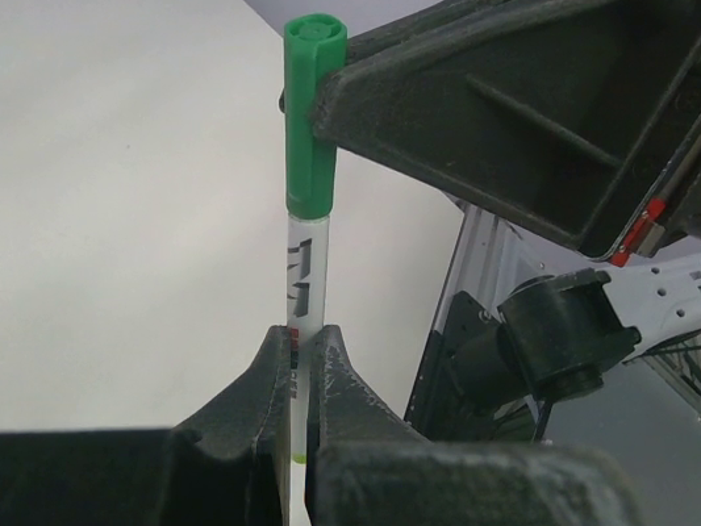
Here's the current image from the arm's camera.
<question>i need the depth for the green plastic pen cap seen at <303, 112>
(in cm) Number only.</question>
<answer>10.1</answer>
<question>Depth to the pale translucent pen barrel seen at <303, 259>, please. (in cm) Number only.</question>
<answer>12.6</answer>
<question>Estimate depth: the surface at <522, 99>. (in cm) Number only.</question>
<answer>11.5</answer>
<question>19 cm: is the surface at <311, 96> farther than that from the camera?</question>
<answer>Nope</answer>
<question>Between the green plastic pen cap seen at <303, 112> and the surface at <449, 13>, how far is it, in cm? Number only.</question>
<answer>4.3</answer>
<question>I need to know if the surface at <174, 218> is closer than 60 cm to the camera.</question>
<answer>Yep</answer>
